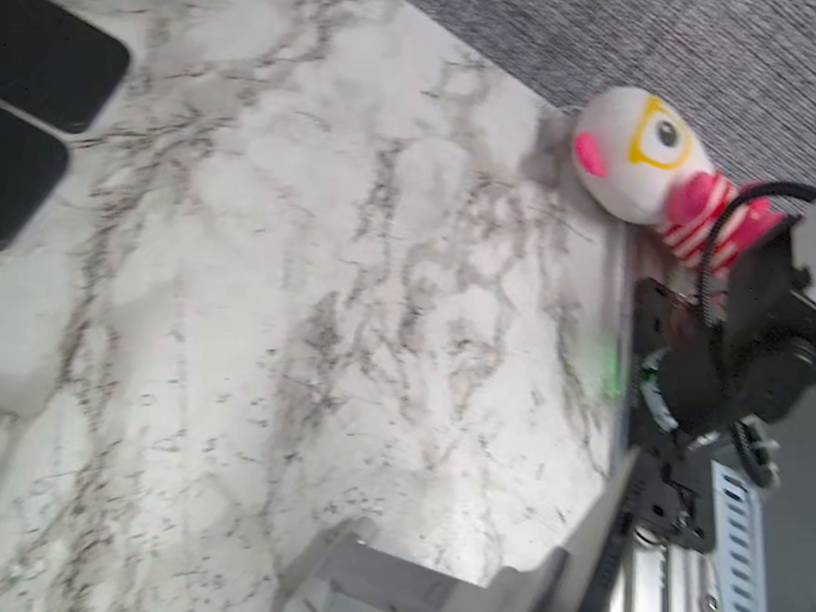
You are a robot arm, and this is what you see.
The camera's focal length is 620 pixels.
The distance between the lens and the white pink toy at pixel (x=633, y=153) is 47.7 centimetres.
